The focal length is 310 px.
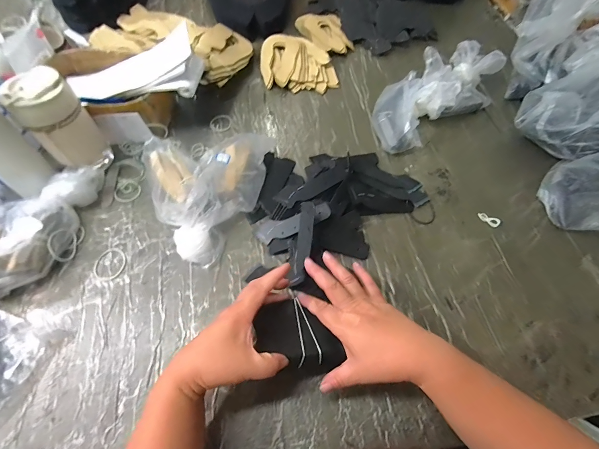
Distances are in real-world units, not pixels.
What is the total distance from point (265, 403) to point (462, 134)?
1.882ft

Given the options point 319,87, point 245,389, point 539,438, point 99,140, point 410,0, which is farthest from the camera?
point 410,0

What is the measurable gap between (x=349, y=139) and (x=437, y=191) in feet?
0.614

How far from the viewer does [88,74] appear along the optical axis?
56.8cm

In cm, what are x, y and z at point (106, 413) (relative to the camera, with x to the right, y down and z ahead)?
(-22.8, 22.4, 36.8)

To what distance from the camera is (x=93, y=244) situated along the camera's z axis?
47.6 centimetres

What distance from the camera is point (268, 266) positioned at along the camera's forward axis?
1.531 ft

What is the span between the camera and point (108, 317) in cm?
42.4

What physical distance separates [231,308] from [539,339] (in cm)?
41.0

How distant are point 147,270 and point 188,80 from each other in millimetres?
308

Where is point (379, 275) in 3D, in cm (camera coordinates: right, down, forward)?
(11.9, 7.6, 46.3)

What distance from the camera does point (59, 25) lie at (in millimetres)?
710

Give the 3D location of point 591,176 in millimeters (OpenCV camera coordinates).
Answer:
(406, -67, 433)

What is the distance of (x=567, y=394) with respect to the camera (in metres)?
0.386

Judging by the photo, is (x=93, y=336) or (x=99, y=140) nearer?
(x=93, y=336)

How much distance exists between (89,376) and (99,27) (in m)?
0.651

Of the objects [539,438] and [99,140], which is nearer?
[539,438]

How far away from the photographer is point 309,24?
72.4 centimetres

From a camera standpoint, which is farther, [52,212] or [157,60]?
[157,60]

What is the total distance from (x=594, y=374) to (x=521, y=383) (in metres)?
0.101

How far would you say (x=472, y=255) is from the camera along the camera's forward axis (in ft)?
1.572

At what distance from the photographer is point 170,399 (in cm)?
28.8

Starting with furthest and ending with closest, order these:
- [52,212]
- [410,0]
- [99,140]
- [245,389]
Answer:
[410,0] > [99,140] > [52,212] > [245,389]
